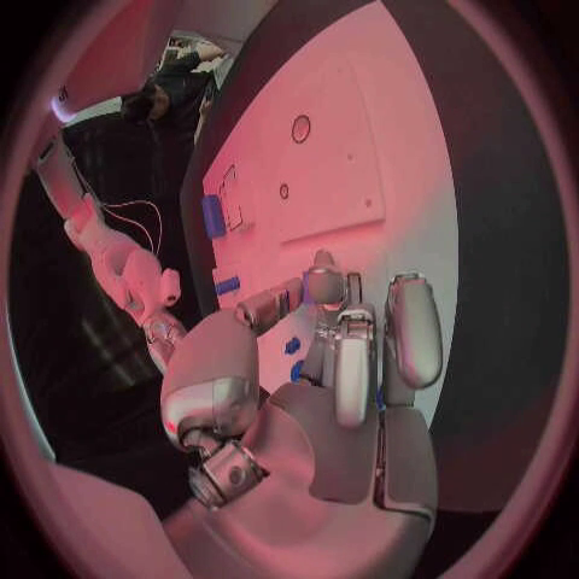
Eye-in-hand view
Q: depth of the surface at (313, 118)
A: Looks like 4.4 inches.
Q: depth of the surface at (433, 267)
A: The depth is 3.4 inches.
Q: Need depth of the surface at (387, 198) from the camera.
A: Estimated at 3.8 inches.
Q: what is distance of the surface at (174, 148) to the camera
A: Somewhere near 33.3 inches.
